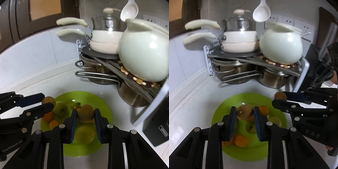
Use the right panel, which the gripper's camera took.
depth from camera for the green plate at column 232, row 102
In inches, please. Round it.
10 inches
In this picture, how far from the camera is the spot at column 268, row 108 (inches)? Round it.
10 inches
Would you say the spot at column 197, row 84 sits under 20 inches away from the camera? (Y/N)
Y
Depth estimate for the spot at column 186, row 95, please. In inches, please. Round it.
10 inches
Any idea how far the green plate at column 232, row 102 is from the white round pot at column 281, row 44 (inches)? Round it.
9 inches
